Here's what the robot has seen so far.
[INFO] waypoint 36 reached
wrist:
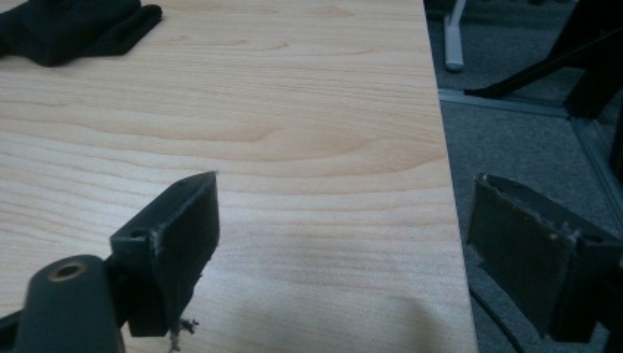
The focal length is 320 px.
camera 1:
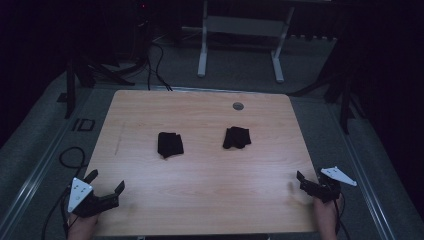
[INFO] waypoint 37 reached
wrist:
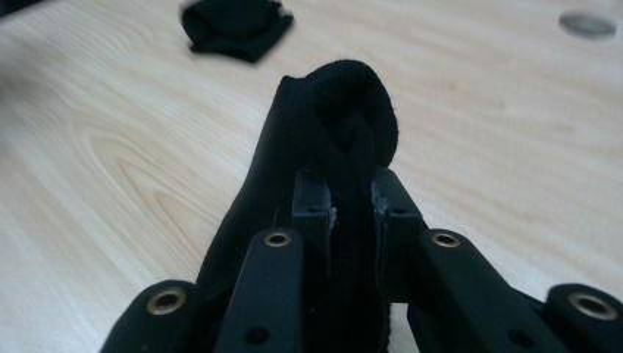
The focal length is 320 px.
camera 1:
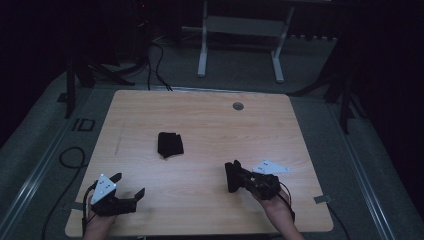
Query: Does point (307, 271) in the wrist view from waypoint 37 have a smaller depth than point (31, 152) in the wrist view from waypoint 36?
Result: Yes.
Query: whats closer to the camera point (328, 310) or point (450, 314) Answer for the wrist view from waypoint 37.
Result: Point (450, 314).
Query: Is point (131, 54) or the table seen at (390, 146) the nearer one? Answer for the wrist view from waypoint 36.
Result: The table seen at (390, 146).
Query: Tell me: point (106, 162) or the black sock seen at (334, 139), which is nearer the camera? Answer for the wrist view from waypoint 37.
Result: The black sock seen at (334, 139).
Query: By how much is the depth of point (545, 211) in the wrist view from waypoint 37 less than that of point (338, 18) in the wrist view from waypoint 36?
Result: 3.2 inches.
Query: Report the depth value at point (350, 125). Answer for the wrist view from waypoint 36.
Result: 7.2 inches.
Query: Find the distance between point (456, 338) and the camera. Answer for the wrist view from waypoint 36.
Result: 4.3 inches.
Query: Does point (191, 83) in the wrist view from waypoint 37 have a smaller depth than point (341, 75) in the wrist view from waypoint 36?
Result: No.
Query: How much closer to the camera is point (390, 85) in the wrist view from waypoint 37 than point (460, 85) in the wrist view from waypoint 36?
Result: 33.8 inches.
